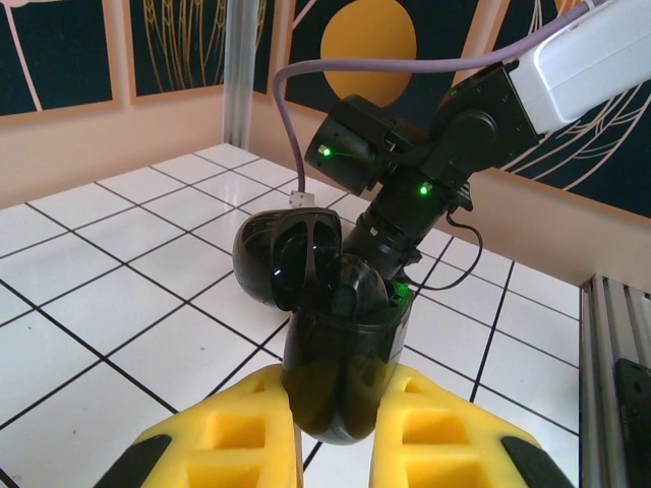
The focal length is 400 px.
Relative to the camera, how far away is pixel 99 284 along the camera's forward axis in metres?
0.434

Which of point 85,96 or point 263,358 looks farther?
point 85,96

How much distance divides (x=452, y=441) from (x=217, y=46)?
2.703ft

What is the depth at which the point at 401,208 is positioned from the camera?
0.330 m

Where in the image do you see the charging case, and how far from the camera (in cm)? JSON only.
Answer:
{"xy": [338, 336], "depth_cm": 6.8}

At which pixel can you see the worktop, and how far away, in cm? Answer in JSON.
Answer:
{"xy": [93, 305], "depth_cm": 40.7}

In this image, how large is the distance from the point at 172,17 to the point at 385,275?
568 millimetres

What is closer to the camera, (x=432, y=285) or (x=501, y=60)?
(x=501, y=60)

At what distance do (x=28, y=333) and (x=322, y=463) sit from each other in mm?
289

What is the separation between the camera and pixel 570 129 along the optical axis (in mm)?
586

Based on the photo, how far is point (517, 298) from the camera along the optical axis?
549mm

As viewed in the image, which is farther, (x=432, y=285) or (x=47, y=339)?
(x=432, y=285)

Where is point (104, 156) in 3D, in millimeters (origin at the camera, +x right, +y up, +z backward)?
(-345, 142, -627)

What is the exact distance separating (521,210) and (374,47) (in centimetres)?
36.9

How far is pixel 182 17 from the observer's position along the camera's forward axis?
0.657m

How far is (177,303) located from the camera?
43.1 centimetres

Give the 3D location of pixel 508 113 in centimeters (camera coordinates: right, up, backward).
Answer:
(12.3, 8.9, -26.7)

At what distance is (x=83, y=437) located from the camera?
0.976 feet

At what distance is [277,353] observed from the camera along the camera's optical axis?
398 millimetres
